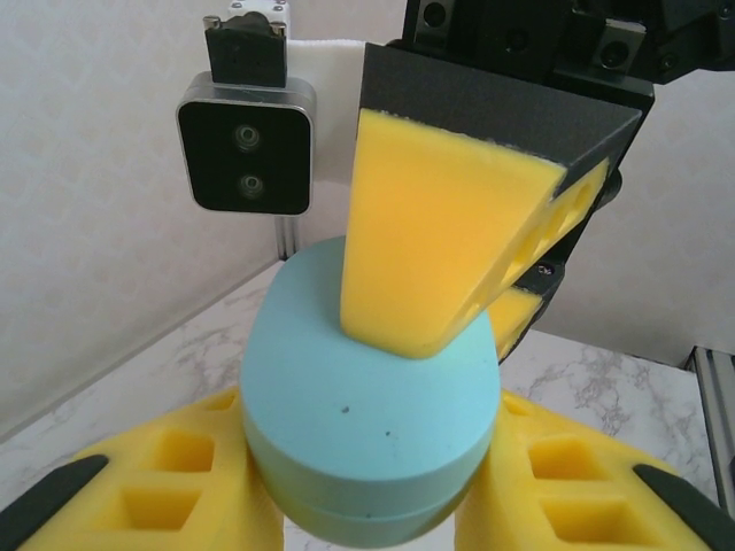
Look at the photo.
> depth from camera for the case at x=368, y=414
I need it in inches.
2.4 in
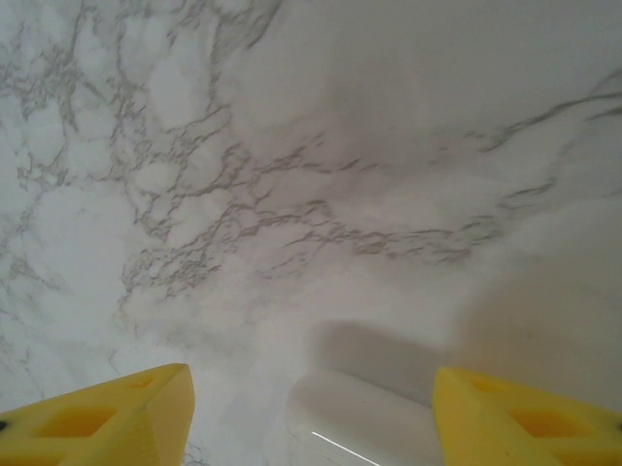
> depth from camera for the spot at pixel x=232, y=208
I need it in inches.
4.9 in
